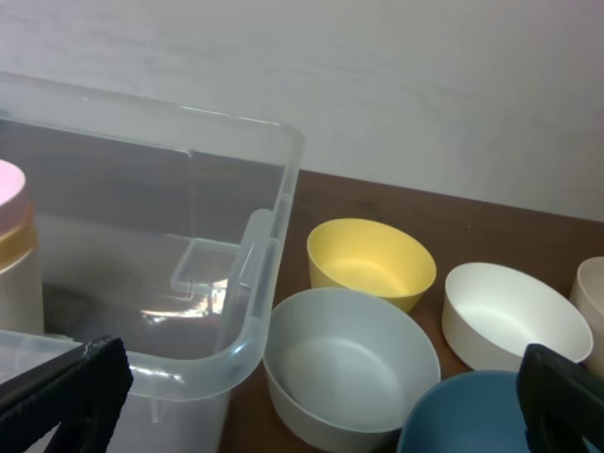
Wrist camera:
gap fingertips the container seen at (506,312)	0.343 m
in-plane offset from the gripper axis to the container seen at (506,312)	0.177 m right, 0.163 m down
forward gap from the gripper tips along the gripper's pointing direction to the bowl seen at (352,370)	0.159 m
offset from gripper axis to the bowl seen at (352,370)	0.025 m right, 0.153 m down
